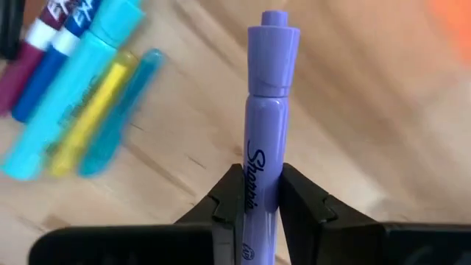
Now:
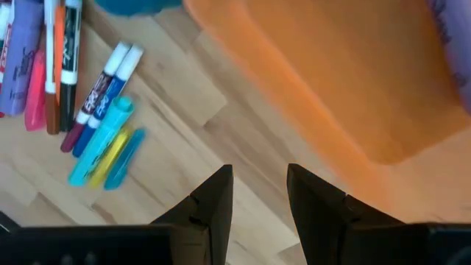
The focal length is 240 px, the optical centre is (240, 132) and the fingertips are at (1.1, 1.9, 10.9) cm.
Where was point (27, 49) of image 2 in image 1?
out of view
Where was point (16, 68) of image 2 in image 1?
out of view
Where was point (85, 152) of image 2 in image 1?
[40, 109]
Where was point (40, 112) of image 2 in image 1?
out of view
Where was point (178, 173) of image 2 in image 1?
[214, 127]
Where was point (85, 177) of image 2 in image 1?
[40, 156]
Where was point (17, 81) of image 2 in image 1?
out of view
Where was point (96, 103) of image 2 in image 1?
[72, 4]
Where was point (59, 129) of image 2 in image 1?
out of view
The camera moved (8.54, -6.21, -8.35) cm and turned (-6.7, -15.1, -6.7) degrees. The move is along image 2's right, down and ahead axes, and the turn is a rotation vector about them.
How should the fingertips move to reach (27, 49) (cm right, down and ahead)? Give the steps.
Same point in image 1: out of view, so can't triangulate
Depth by eye ~ 20.2 cm
Right of the camera ~ -18.1 cm
Down from the camera ~ -7.1 cm
Offset = (right, down, depth) - fingertips = (-18.1, -7.1, 20.2) - (1.1, 1.9, 10.9) = (-19.2, -9.0, 9.3) cm
Is that point where the fingertips would close? no
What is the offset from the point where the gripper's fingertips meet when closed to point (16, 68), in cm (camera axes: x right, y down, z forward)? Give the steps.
Same point in image 1: out of view, so can't triangulate
Depth by eye ~ 20.9 cm
Right of the camera ~ -19.7 cm
Down from the camera ~ -5.6 cm
Offset = (right, down, depth) - fingertips = (-19.7, -5.6, 20.9) - (1.1, 1.9, 10.9) = (-20.8, -7.5, 10.0) cm
Is that point where the fingertips would close? no
